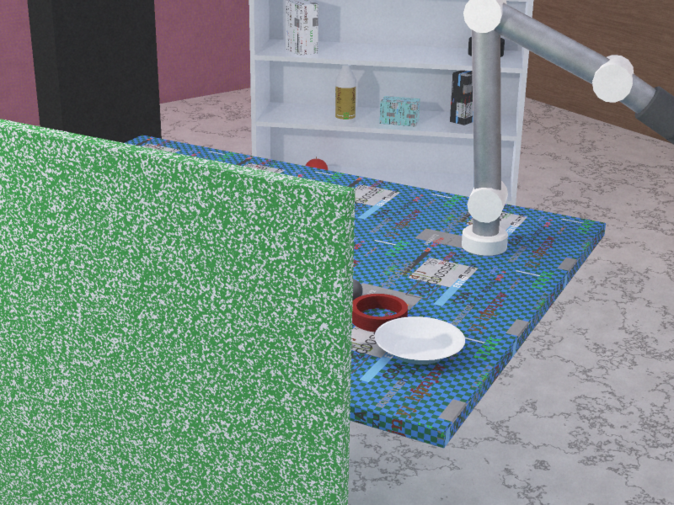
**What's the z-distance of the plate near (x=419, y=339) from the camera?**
1.74 m

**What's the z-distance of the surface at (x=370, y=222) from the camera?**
2.19 m

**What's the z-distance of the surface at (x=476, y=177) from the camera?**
2.01 m

